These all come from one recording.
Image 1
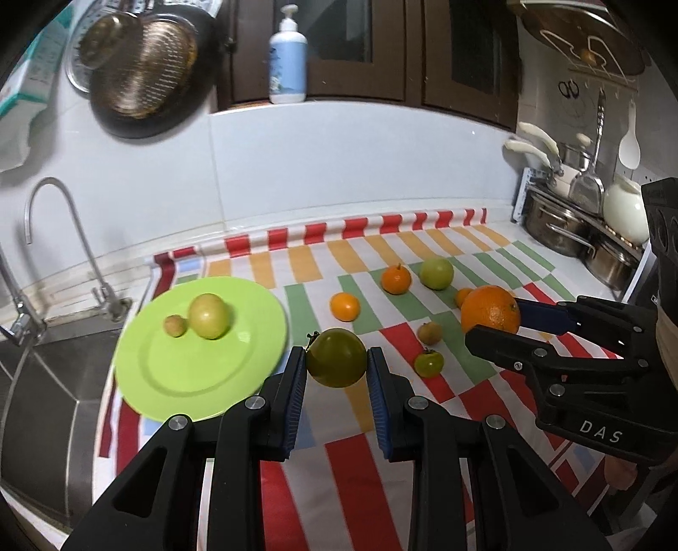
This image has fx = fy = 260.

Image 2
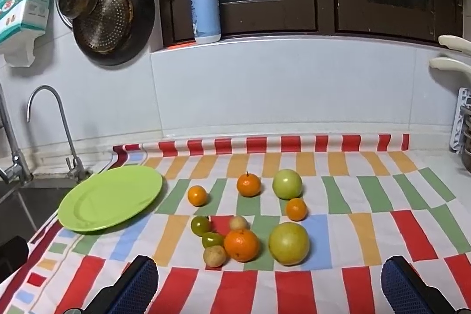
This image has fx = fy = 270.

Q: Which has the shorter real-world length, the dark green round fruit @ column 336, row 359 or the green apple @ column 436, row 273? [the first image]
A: The dark green round fruit
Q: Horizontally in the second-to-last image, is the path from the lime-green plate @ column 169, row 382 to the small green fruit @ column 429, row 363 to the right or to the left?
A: Right
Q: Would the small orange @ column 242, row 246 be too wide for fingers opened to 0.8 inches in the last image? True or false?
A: True
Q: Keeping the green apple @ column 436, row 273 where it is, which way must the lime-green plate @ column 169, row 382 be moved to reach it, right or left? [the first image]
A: Right
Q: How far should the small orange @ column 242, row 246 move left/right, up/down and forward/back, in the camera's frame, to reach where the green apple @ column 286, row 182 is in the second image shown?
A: Right by 2.3 inches, up by 2.9 inches, forward by 4.6 inches
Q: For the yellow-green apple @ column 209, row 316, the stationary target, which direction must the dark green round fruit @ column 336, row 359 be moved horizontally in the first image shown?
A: Left
